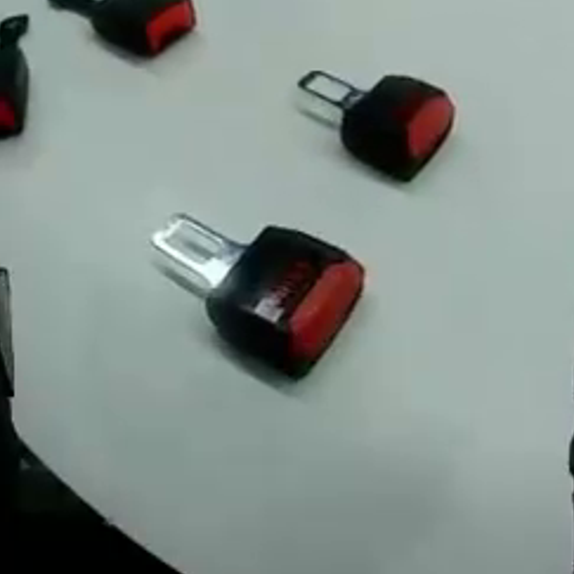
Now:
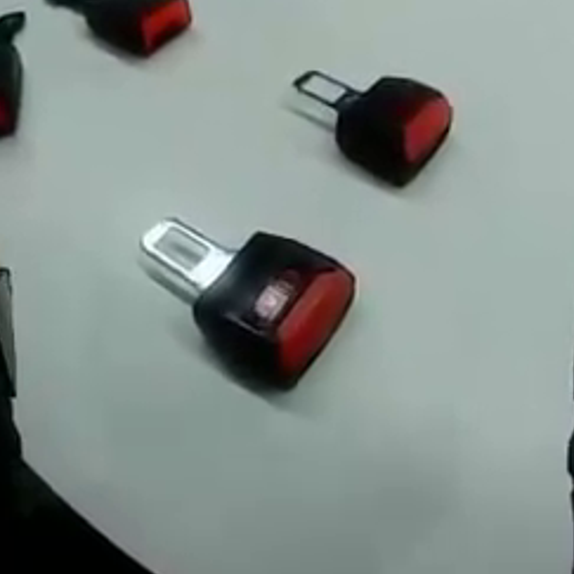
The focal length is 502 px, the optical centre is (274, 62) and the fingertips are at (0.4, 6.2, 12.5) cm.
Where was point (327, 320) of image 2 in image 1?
[337, 311]
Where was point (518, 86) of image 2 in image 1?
[517, 85]
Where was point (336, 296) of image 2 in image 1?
[346, 288]
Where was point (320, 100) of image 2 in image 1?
[324, 99]
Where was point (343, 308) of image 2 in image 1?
[353, 299]
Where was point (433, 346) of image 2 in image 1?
[439, 336]
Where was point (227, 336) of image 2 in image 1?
[240, 328]
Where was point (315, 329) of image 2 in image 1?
[326, 321]
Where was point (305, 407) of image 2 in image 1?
[316, 399]
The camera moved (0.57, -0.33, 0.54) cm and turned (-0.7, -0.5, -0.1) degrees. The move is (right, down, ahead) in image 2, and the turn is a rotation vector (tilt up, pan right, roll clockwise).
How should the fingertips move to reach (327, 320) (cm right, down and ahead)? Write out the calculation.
In image 1: (337, 311)
Lens distortion: too large to triangulate
Estimated depth ~ 16.7 cm
Right of the camera ~ 2.0 cm
Down from the camera ~ 9.5 cm
From the fingertips = (right, down, depth) - fingertips = (2.0, 9.5, 16.7) - (0.4, 6.2, 12.5) = (1.6, 3.3, 4.2) cm
Would closing now pinch that exact spot? no
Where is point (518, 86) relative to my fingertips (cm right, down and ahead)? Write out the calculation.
In image 1: (517, 85)
Lens distortion: too large to triangulate
Estimated depth ~ 30.1 cm
Right of the camera ~ 16.0 cm
Down from the camera ~ 1.6 cm
From the fingertips = (right, down, depth) - fingertips = (16.0, 1.6, 30.1) - (0.4, 6.2, 12.5) = (15.6, -4.6, 17.6) cm
Would closing now pinch that exact spot? no
